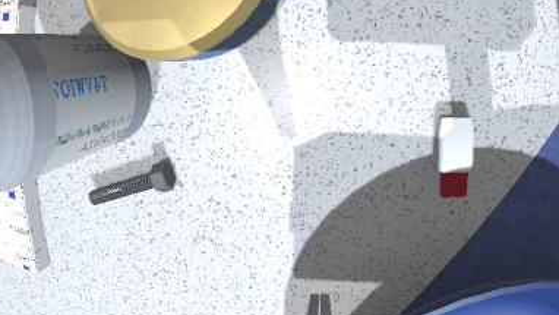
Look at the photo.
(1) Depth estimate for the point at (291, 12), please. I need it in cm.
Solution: 15
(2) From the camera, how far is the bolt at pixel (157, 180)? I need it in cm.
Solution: 17
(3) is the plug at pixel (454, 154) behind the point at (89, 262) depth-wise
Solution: no
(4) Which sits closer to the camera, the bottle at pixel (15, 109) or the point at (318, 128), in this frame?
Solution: bottle at pixel (15, 109)
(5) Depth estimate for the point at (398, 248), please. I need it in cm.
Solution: 17
